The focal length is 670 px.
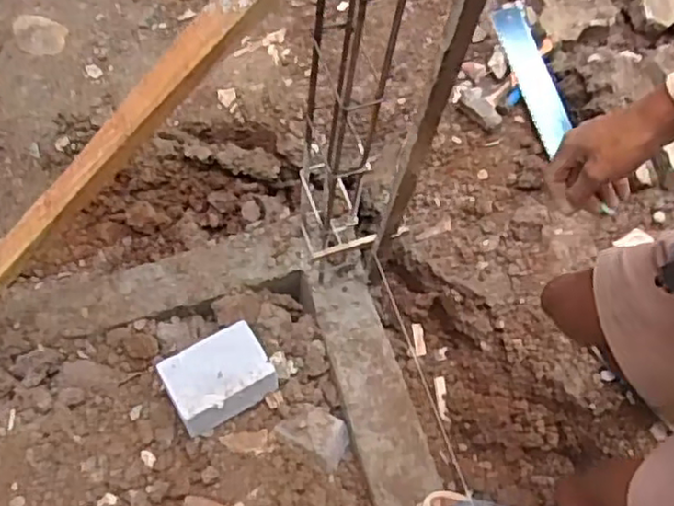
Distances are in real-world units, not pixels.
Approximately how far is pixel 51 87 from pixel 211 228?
48.5 centimetres

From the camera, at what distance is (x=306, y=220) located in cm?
149.2

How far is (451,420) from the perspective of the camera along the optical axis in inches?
54.85

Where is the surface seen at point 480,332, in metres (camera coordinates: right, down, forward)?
(0.292, 0.162, 1.370)

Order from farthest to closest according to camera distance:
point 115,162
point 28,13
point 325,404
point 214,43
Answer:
point 28,13 > point 325,404 > point 115,162 > point 214,43

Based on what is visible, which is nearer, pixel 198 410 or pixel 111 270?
pixel 198 410

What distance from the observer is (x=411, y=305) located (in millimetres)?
1460

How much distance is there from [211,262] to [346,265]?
0.30 metres

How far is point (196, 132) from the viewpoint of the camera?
4.917ft

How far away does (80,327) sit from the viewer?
1413 millimetres

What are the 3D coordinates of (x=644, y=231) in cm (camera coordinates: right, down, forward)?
(61.9, -4.4, 135.4)

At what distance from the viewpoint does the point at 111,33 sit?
1.58 metres

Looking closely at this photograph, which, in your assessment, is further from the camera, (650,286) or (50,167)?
(50,167)

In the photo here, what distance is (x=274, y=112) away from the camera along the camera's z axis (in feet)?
4.95

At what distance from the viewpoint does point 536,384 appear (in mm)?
1333

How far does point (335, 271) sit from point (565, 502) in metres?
0.75

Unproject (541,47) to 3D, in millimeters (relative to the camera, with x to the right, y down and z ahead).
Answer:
(452, -455, 1487)

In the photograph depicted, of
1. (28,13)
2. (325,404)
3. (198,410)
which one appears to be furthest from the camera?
(28,13)

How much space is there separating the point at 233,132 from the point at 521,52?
699 mm

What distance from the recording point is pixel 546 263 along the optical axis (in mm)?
1345

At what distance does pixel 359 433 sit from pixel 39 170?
92.0 cm

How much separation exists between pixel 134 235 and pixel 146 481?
53.2cm

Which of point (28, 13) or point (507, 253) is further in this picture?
point (28, 13)
